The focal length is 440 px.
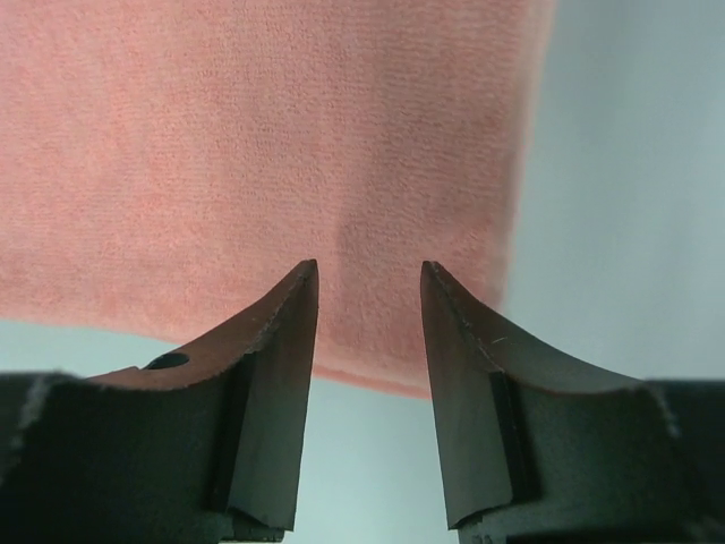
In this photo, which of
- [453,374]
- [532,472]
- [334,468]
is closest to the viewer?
[532,472]

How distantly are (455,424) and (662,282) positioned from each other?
112 millimetres

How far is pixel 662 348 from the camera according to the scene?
16.5cm

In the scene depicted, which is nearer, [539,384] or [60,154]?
[539,384]

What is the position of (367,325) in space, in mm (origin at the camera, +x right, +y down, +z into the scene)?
(0, 21, 187)

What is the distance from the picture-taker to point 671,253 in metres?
0.16

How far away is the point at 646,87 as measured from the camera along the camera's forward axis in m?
0.15

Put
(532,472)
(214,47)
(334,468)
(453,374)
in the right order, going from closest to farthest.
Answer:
(532,472) → (453,374) → (214,47) → (334,468)

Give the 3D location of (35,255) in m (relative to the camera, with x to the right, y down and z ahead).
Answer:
(-0.166, -0.010, 0.219)

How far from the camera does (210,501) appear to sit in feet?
0.21

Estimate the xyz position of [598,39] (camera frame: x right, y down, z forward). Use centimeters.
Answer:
(7.8, -7.9, 14.8)

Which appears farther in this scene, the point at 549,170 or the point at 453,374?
the point at 549,170

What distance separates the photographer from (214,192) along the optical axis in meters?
0.19

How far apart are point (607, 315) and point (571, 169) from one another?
5.7 cm

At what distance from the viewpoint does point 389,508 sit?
0.21 metres

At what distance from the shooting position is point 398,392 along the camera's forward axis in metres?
0.20

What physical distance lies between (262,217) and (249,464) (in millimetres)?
126

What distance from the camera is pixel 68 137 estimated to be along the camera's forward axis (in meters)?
0.20

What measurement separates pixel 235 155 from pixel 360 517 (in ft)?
0.60

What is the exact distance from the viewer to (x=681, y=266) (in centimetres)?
15.7

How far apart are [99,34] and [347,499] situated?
0.24m

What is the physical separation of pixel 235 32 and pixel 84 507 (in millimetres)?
177

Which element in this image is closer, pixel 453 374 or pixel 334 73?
pixel 453 374
